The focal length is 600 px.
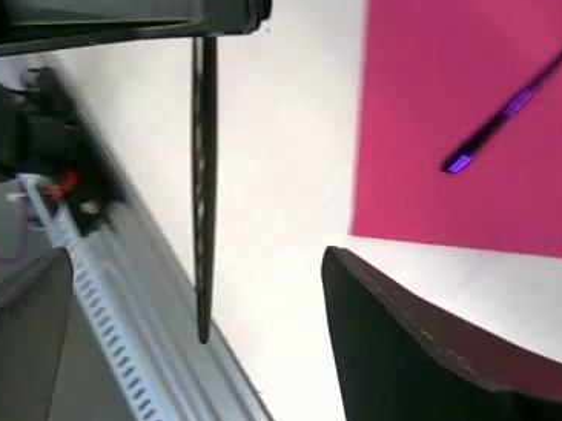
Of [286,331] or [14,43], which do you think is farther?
[286,331]

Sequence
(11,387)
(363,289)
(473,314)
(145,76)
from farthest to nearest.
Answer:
1. (145,76)
2. (473,314)
3. (363,289)
4. (11,387)

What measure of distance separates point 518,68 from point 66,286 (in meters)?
0.318

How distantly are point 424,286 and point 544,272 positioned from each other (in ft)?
0.228

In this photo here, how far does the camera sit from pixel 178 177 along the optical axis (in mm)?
520

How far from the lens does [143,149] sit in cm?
54.7

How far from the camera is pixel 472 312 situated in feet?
1.254

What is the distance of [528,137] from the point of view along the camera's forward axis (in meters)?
0.368

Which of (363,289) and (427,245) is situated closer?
(363,289)

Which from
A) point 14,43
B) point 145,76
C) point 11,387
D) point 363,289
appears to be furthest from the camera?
point 145,76

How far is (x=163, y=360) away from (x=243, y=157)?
0.630 feet

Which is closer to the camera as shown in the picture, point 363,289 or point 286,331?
point 363,289

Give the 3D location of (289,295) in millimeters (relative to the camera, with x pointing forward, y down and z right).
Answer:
(454, 63, 5)

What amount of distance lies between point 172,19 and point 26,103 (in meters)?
0.465

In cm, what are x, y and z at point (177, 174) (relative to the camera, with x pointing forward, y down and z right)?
(52.2, -3.2, -9.2)

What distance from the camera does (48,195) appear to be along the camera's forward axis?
0.624 meters

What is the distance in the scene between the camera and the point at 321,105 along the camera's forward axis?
444 millimetres

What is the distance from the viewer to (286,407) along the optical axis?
452 mm

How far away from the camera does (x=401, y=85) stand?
1.348 feet

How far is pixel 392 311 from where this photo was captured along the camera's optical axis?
105mm

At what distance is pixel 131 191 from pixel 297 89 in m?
0.193

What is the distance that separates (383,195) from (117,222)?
10.53 inches

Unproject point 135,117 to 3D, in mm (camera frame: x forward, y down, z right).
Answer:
(553, -88, -137)
